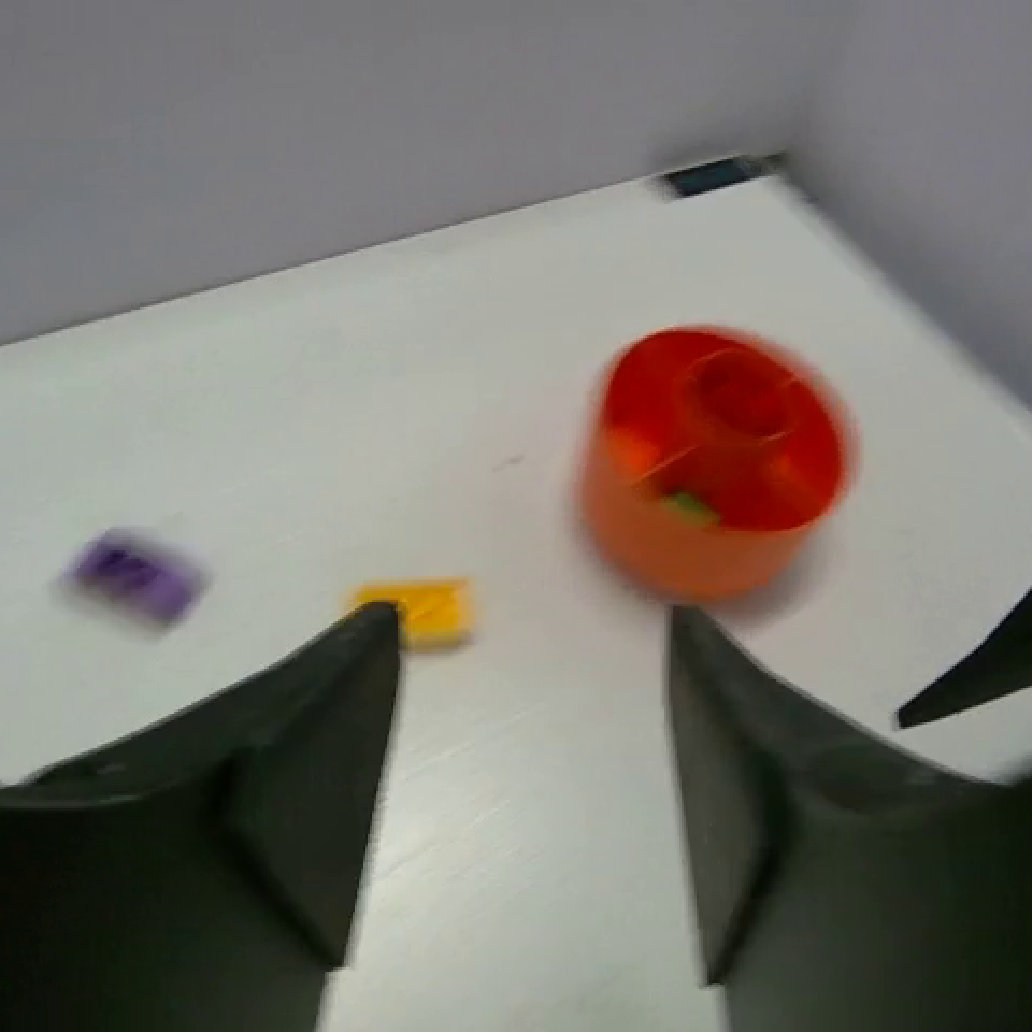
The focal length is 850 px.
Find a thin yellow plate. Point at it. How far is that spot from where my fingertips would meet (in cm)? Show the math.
Where the fingertips would meet: at (531, 619), depth ≈ 14.9 cm
Thin yellow plate: at (437, 607), depth ≈ 46.3 cm
Ahead = object depth − fingertip depth = 46.3 − 14.9 = 31.4 cm
Right of the fingertips ≈ -6.3 cm
Down from the fingertips ≈ 2.9 cm
Total distance = √(ahead² + right² + down²) = √(31.4² + (-6.3)² + 2.9²) = 32.2 cm
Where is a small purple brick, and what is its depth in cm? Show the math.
Pixel: (140, 575)
Edges: (86, 551), (194, 600)
Span in the image = √((194 − 86)² + (600 − 551)²) = 119 px
Real span ≈ 6.0 cm
Distance from the camera = focal length × real span ÷ span in the image = 850 × 6.0 ÷ 119 = 42.9 cm
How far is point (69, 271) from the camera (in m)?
0.520
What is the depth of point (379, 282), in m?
0.612
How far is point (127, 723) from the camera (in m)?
0.420
